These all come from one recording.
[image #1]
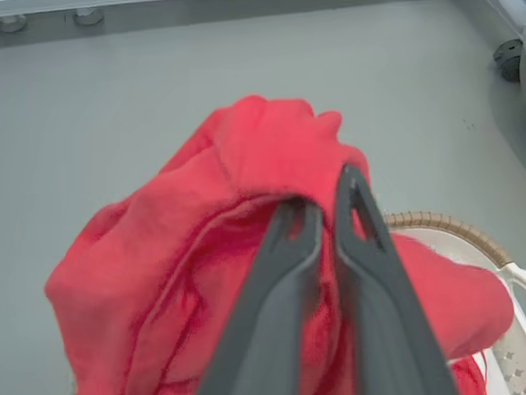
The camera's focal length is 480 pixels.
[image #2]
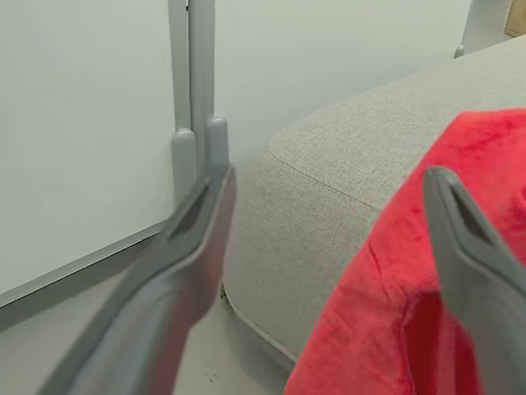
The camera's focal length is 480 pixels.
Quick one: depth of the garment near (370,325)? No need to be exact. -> 12 centimetres.
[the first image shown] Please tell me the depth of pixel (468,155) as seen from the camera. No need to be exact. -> 57 centimetres.
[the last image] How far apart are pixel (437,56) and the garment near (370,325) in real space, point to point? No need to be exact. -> 134 centimetres.
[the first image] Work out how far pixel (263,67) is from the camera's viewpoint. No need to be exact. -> 62 centimetres.
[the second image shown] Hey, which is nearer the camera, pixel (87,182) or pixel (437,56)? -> Pixel (87,182).
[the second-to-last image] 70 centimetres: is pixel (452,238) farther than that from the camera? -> Nope.
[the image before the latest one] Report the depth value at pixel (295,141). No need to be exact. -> 10 centimetres.
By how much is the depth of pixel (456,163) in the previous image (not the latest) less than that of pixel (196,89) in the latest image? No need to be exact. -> 20 centimetres.
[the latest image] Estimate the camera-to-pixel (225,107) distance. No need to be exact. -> 82 centimetres.
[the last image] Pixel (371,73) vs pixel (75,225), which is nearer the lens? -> Pixel (75,225).
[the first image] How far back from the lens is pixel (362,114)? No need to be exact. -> 59 centimetres.
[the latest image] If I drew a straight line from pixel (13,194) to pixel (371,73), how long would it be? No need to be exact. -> 80 centimetres.
